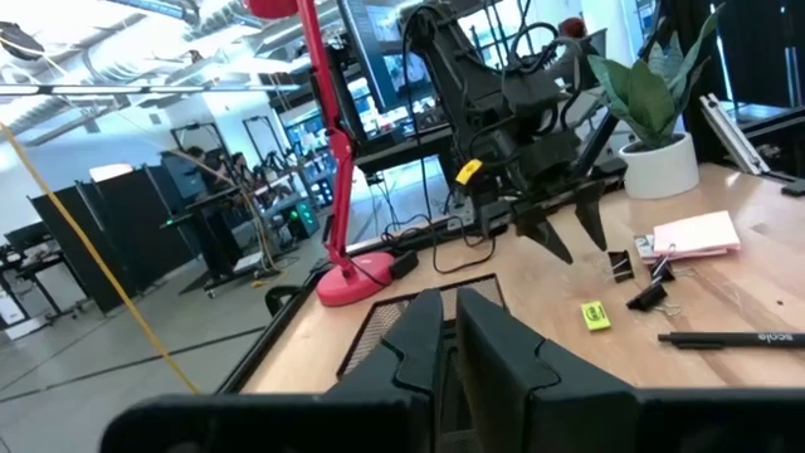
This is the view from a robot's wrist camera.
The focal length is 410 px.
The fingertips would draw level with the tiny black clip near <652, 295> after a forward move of 24 cm.
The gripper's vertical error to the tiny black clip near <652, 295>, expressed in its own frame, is 13 cm down.
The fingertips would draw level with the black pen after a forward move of 18 cm.
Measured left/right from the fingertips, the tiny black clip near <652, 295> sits 22 cm to the right.
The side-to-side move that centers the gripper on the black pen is 21 cm to the right.
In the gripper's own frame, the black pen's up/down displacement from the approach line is 13 cm down.
